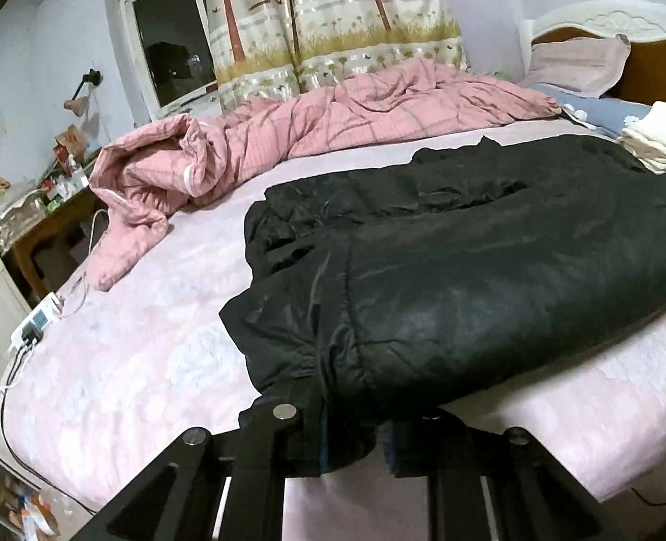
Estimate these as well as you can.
Between the surface at (340,270) and the surface at (151,252), what's closest to the camera? Tell me briefly.
The surface at (340,270) sits closer.
Tell me the distance from the viewpoint to the surface at (173,247). Tell me briefly.
0.468 meters or so.
What distance is the surface at (297,61) from the camera at? Tell me briefly.
That's 1.104 meters.
Please report how much more distance separates the camera from the surface at (162,419) than from the surface at (390,296). Tell me briefly.
The surface at (162,419) sits 0.053 meters further back.
Estimate the distance from the camera to the surface at (393,454). Tell me briefly.
The depth is 0.066 meters.
what is distance between the surface at (340,270) and the surface at (393,454)
Tell me briefly.
Best guess: 0.096 meters.
Say how far the surface at (297,61) is from the surface at (390,296). Tell me briefly.
I'd say 1.400 meters.
